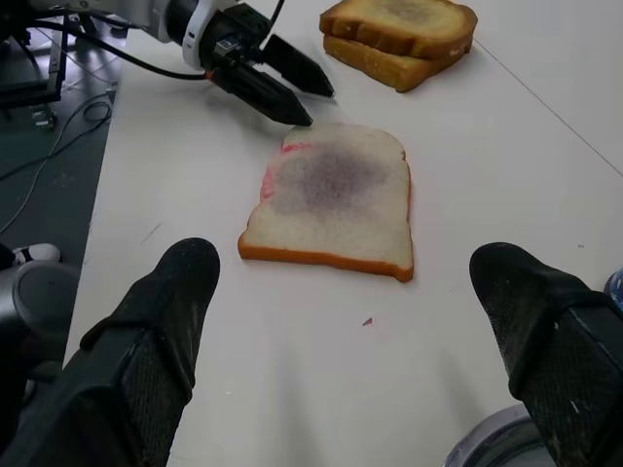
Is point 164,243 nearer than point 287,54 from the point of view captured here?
Yes

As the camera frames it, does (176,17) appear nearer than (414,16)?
Yes

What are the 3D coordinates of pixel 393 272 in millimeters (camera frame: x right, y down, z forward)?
(52, 23, 230)

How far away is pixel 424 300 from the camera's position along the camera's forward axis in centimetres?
22.4

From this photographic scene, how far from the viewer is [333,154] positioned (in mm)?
291

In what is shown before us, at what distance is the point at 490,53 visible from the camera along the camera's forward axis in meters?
0.40

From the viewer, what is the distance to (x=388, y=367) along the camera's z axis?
0.20 meters

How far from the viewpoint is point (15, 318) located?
33.4 cm

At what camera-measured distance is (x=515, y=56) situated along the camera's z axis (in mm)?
397

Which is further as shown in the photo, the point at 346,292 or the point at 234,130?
the point at 234,130

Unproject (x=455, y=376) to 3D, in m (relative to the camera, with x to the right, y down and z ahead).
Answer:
(0.077, 0.074, 0.199)

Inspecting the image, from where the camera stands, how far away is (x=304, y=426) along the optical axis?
18.6 cm

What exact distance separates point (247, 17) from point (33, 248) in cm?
105.3

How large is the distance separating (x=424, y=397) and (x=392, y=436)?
26 millimetres

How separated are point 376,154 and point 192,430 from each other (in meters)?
0.22

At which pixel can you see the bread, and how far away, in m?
(331, 195), 0.265 m

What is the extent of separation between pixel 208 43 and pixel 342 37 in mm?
158

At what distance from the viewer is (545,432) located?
0.07 meters
